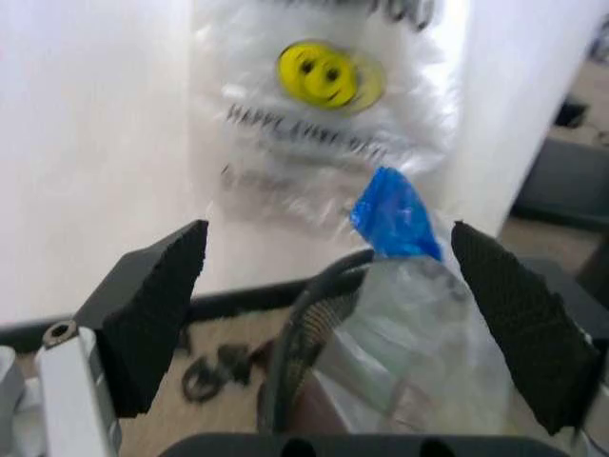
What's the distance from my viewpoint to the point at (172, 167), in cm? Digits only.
41.6
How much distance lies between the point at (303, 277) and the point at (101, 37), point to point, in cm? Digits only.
38.3
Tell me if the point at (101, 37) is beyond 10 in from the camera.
yes
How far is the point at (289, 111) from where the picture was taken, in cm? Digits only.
40.8
